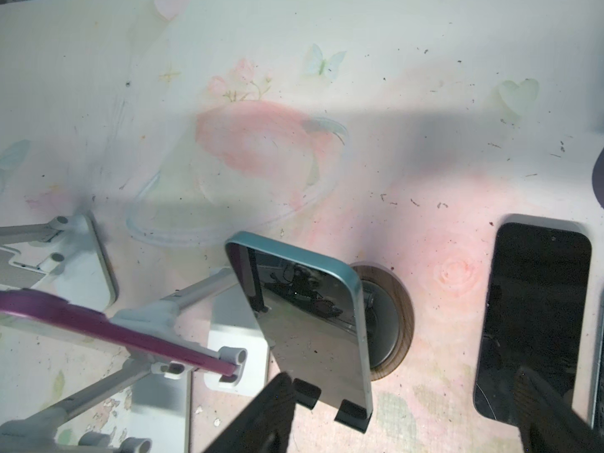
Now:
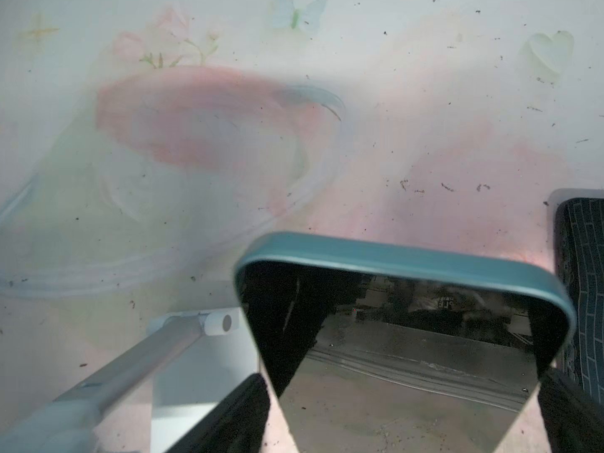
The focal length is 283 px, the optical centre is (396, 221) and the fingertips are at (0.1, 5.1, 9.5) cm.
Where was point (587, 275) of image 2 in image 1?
[510, 284]
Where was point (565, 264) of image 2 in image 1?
[494, 273]
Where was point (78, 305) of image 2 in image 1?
[177, 253]
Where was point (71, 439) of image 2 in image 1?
[165, 316]
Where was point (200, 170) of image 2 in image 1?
[251, 174]
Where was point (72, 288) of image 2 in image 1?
[175, 242]
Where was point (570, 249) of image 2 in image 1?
[500, 262]
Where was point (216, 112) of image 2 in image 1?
[265, 134]
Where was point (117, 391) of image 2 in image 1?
[188, 301]
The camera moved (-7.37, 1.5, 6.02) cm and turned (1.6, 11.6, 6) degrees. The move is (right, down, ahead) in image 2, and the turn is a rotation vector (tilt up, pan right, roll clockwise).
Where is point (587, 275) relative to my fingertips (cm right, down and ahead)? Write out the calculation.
In image 1: (510, 284)
Lens distortion: small
With the camera's turn undone = (510, 284) rotated by (-1.6, -11.6, -6) degrees = (454, 280)
Parallax in x = 454 − 587 = -133 px
Pixels from centre = 454 − 396 = 58 px
Depth = (focal length × move right − pixels from centre × move ahead) ÷ parallax = (283 × (-7.37) − 58 × 6.02) ÷ (-133) = (-2085.71 − 349.16) ÷ (-133) = -2434.87 ÷ (-133) = 18.3 cm
Right of the camera ≈ 12.4 cm
Down from the camera ≈ 3.2 cm
Offset = (right, down, depth) − fingertips = (12.4, 3.2, 18.3) − (0.1, 5.1, 9.5) = (12.3, -1.9, 8.8) cm
Is that point where the fingertips would close? no
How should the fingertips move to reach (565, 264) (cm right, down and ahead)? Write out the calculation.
In image 1: (494, 273)
Lens distortion: small
With the camera's turn undone = (494, 273) rotated by (-1.6, -11.6, -6) degrees = (439, 271)
Parallax in x = 439 − 565 = -126 px
Pixels from centre = 439 − 396 = 43 px
Depth = (focal length × move right − pixels from centre × move ahead) ÷ parallax = (283 × (-7.37) − 43 × 6.02) ÷ (-126) = (-2085.71 − 258.86) ÷ (-126) = -2344.57 ÷ (-126) = 18.6 cm
Right of the camera = (x − centre x) × depth ÷ focal length = (565 − 396) × 18.6 ÷ 283 = 11.1 cm
Down from the camera = (y − centre y) × depth ÷ focal length = (264 − 221) × 18.6 ÷ 283 = 2.8 cm
Offset = (right, down, depth) − fingertips = (11.1, 2.8, 18.6) − (0.1, 5.1, 9.5) = (11.0, -2.3, 9.1) cm
Is that point where the fingertips would close? no
